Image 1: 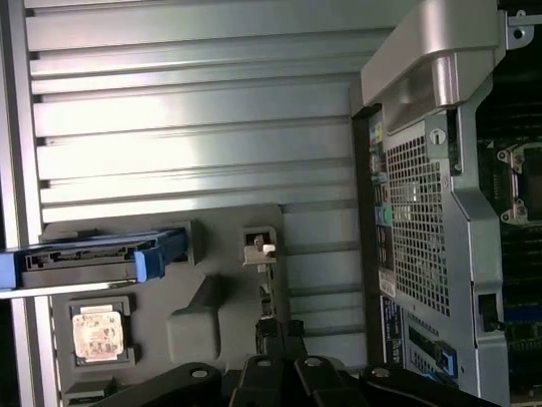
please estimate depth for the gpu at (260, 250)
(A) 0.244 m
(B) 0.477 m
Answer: (A) 0.244 m
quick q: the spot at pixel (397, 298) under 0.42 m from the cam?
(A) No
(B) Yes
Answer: (B) Yes
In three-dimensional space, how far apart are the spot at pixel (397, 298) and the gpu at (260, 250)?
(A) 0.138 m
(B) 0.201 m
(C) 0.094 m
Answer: (A) 0.138 m
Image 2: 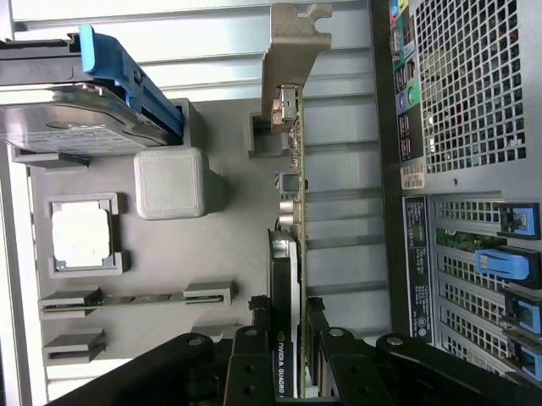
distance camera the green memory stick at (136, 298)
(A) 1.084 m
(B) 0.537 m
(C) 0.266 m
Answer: (C) 0.266 m
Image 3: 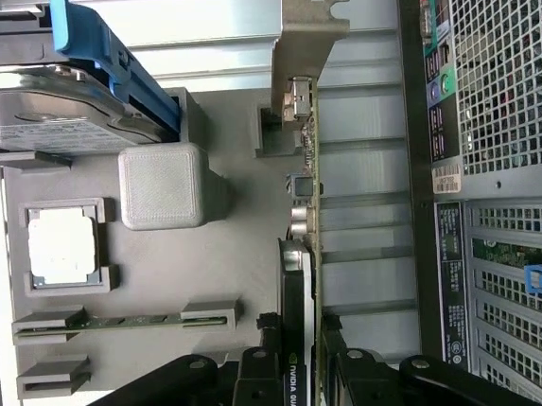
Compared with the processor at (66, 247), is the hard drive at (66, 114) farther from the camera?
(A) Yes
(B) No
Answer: (B) No
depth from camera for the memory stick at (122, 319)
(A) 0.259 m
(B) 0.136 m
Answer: (A) 0.259 m
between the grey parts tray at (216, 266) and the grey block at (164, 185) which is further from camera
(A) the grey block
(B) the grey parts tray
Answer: (B) the grey parts tray
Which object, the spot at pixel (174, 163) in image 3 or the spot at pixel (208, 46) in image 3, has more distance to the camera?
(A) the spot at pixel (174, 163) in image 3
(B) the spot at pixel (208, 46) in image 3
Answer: (B) the spot at pixel (208, 46) in image 3
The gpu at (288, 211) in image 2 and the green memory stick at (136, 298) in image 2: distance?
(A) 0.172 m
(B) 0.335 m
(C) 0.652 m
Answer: (A) 0.172 m
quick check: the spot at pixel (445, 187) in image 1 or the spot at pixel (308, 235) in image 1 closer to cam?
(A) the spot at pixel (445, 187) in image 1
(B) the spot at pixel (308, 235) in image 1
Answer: (A) the spot at pixel (445, 187) in image 1
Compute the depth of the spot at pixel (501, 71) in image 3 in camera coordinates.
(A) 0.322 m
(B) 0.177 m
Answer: (B) 0.177 m
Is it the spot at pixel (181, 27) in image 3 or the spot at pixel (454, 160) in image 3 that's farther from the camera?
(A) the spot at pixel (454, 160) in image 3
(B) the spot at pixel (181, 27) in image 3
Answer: (B) the spot at pixel (181, 27) in image 3
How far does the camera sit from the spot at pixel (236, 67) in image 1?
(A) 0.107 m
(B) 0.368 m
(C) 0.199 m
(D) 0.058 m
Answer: (B) 0.368 m
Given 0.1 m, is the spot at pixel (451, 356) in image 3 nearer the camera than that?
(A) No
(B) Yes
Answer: (A) No
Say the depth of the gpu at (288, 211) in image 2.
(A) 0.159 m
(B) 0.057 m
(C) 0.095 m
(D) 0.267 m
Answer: (A) 0.159 m
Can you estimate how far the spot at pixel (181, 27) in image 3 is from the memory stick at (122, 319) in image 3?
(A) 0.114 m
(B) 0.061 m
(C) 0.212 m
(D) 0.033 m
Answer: (C) 0.212 m
